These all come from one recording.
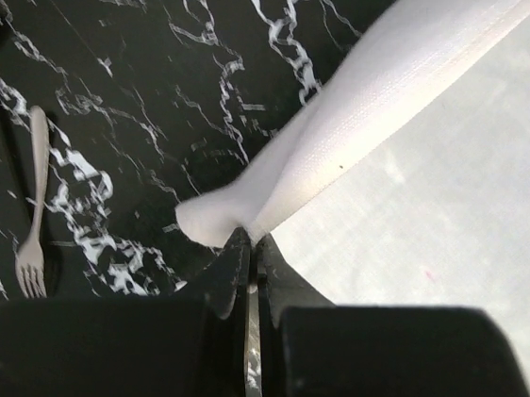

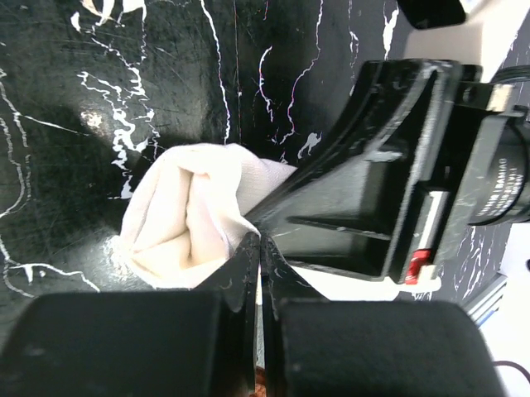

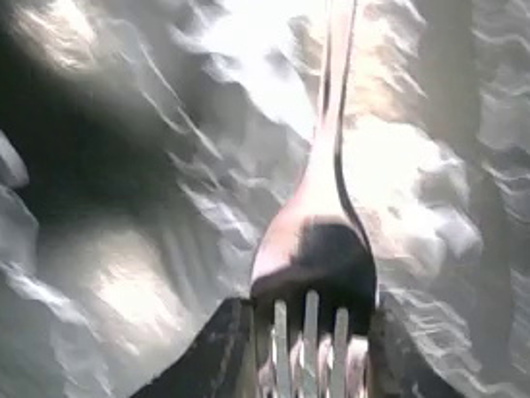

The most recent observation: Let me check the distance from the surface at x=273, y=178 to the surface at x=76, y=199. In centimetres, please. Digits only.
5
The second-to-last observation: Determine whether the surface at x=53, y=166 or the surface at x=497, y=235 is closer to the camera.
surface at x=53, y=166
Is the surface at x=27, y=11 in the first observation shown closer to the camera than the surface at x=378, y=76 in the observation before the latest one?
No
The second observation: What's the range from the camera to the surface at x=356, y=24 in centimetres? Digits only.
21
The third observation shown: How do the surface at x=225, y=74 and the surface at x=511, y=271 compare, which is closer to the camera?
surface at x=225, y=74
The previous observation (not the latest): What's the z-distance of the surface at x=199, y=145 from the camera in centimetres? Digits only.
15
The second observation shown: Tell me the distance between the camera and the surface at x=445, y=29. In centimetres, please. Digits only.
14
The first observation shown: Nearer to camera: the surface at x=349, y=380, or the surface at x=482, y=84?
surface at x=349, y=380
